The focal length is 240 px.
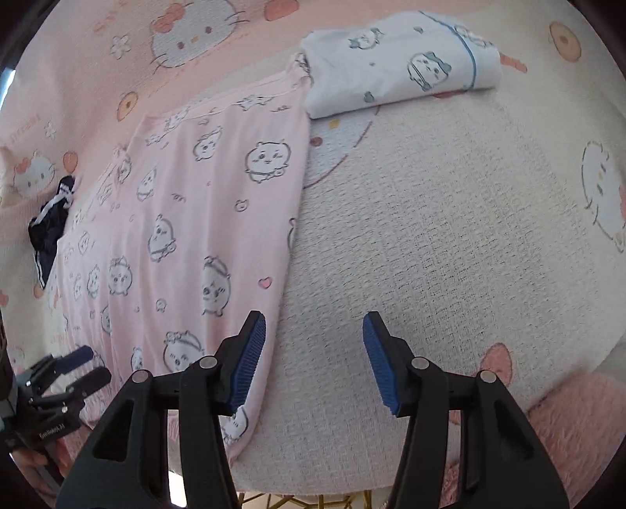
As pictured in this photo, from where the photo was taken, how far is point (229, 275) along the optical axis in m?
0.161

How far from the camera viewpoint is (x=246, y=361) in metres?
0.079

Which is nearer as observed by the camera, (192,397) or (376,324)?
(192,397)

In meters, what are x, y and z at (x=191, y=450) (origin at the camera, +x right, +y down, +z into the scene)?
(-0.027, 0.043, 0.037)

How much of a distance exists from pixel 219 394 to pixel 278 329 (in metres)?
0.089

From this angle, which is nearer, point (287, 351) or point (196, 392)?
point (196, 392)

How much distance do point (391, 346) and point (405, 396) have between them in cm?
2.5

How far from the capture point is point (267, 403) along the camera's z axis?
0.140 m

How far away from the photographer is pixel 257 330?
0.315ft

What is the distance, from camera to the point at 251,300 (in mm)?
153

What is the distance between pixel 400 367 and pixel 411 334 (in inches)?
2.50

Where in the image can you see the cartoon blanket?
(450, 235)

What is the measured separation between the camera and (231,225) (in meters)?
0.170

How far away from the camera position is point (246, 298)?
0.155 metres

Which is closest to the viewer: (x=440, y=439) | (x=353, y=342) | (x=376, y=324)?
(x=440, y=439)

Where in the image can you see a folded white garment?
[399,59]

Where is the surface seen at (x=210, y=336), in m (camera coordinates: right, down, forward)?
(-0.070, 0.052, 0.151)

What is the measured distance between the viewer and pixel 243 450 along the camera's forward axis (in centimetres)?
13.6

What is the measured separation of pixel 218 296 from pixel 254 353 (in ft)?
0.271
